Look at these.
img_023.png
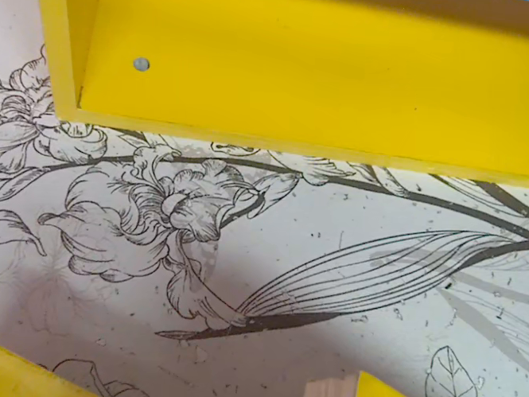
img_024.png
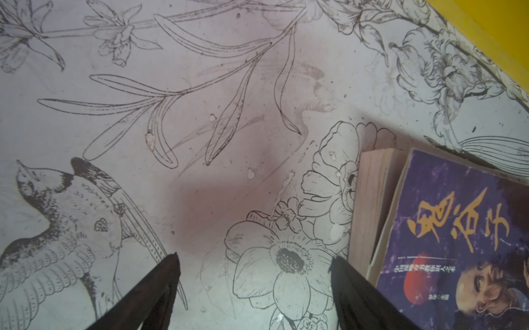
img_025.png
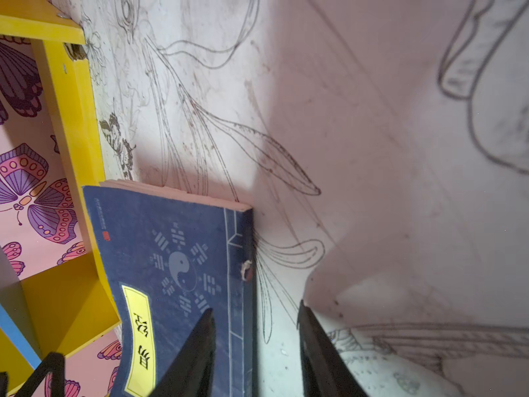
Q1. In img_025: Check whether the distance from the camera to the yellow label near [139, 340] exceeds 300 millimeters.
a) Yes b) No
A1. b

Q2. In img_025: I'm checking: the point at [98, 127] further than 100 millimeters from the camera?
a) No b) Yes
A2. b

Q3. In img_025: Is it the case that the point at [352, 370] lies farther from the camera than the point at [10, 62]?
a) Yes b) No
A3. b

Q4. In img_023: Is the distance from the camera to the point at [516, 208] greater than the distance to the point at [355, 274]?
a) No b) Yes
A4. b

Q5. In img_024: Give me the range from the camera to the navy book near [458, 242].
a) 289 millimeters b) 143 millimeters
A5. b

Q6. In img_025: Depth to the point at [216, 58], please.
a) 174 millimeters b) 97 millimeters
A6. b

